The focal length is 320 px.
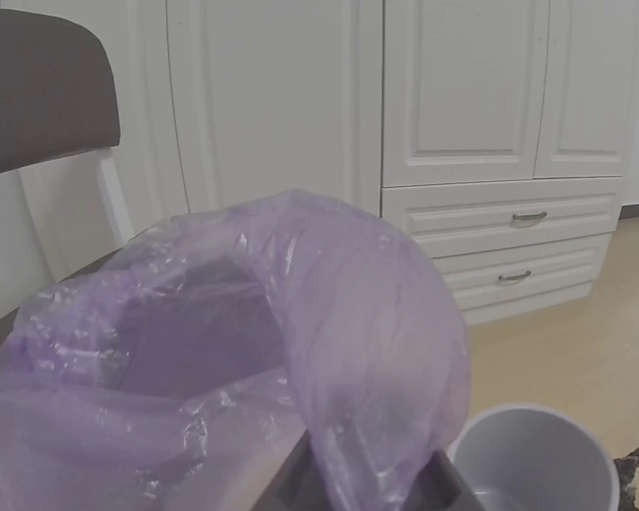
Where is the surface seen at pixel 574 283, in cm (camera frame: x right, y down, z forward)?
(82.2, 11.3, 86.3)

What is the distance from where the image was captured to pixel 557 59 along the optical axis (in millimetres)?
537

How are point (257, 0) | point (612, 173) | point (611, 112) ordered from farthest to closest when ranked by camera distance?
point (612, 173), point (611, 112), point (257, 0)

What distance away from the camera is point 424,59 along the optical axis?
0.537m

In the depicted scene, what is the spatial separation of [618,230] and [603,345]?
1.093 metres

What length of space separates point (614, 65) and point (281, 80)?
852 millimetres

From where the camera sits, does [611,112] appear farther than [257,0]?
Yes

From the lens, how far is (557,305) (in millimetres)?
905

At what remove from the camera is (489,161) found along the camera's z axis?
0.646 m

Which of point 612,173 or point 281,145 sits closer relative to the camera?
point 281,145

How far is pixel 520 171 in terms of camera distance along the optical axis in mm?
664

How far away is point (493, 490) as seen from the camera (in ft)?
1.520

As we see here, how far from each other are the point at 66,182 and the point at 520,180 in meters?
1.028

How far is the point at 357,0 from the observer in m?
0.479

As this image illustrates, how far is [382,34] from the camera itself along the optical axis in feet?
1.680

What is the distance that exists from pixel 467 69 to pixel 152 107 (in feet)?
2.060

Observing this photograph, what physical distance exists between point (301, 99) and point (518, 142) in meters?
0.499

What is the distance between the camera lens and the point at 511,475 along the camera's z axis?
438 millimetres

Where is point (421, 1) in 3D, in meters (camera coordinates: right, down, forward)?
(0.181, -0.481, 0.481)

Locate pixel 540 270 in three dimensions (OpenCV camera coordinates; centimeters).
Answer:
(64.0, 5.6, 81.4)

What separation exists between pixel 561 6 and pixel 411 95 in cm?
44.8

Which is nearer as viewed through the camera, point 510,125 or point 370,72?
point 370,72

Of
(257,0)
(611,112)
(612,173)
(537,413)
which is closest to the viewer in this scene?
(537,413)
